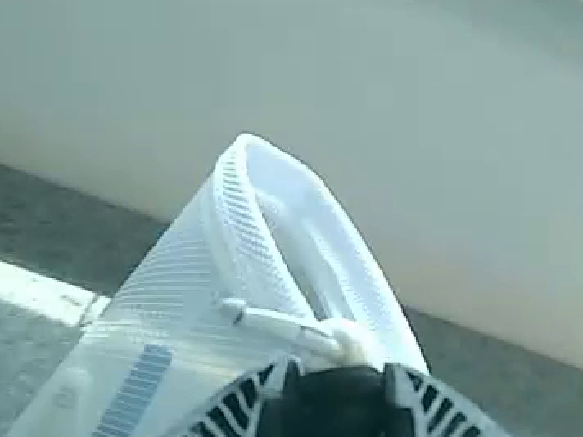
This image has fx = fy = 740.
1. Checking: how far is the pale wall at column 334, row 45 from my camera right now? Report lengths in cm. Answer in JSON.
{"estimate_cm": 45.2}
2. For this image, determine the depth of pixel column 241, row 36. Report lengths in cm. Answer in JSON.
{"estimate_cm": 46.3}
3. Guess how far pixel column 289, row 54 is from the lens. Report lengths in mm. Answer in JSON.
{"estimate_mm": 463}
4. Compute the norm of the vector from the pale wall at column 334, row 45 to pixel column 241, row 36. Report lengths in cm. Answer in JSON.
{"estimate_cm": 5.8}
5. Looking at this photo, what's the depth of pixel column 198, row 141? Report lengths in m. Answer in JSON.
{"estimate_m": 0.507}
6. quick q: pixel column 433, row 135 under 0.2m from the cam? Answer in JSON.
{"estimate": false}
